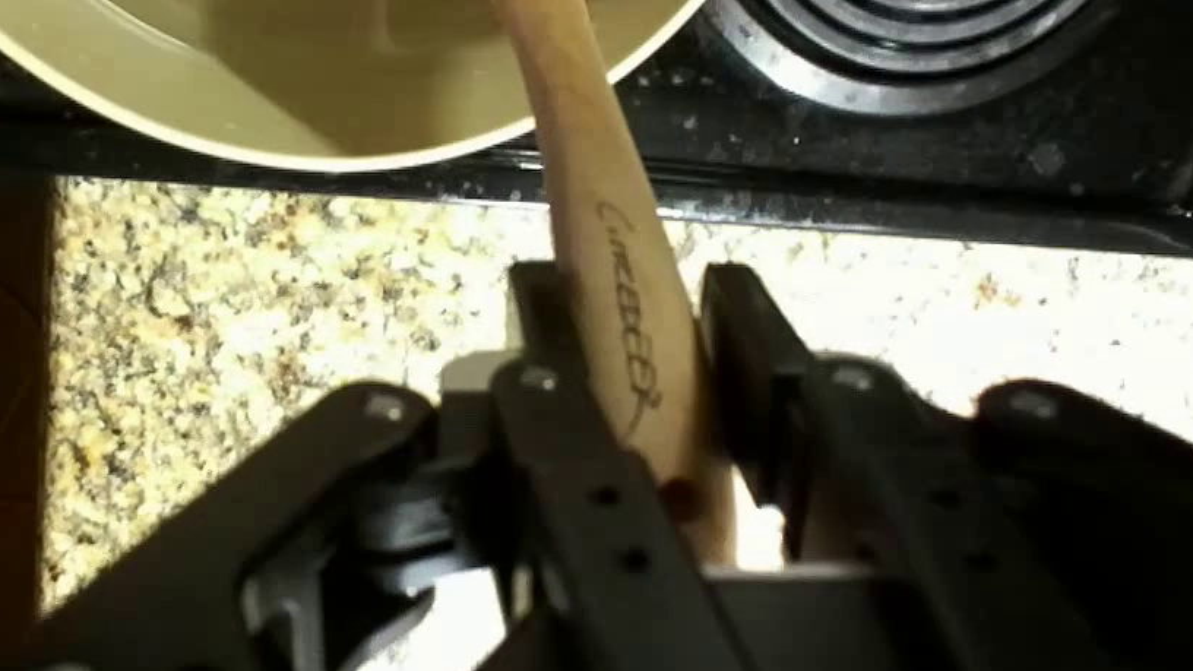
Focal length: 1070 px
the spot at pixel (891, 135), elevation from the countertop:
52 millimetres.
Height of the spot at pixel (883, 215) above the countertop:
61 millimetres.
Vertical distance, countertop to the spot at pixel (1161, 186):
52 millimetres.
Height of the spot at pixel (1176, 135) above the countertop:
53 millimetres.
